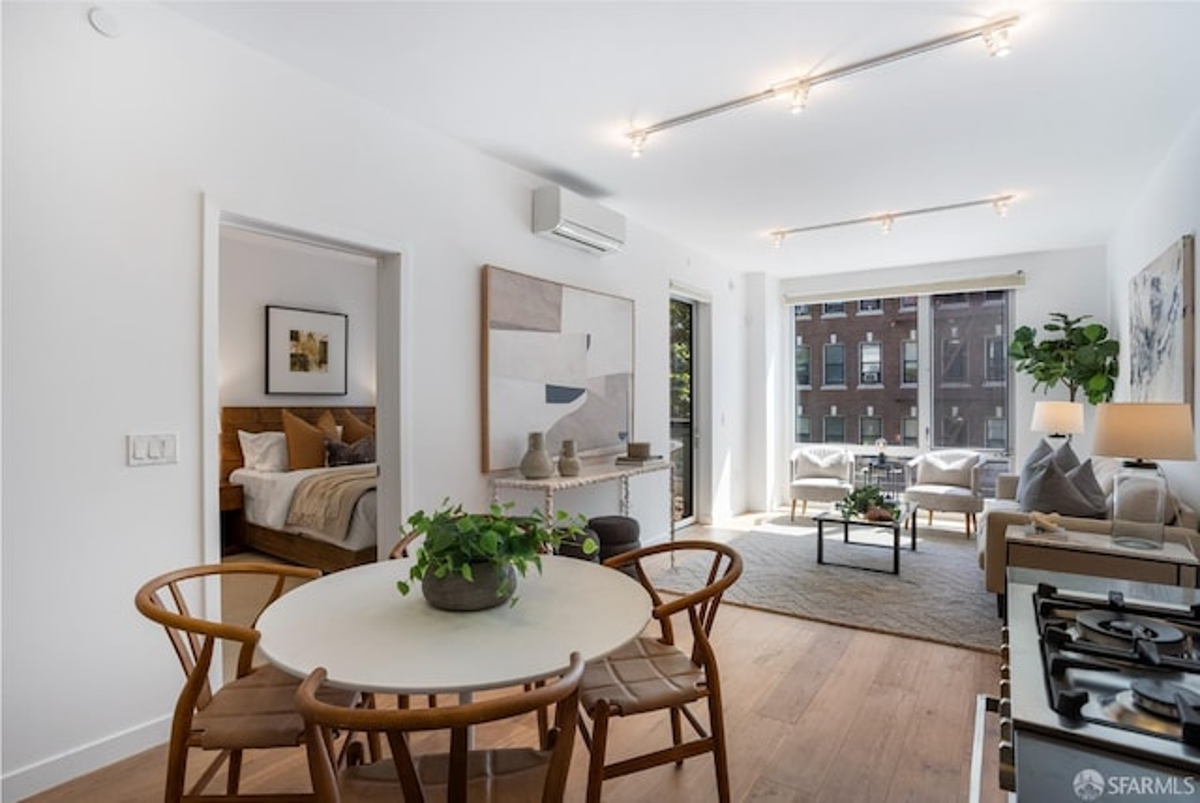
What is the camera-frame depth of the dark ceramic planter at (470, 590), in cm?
155.7
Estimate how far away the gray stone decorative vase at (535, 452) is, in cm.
355.7
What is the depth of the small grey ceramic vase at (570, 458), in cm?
375.8
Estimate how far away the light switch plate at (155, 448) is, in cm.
223.2
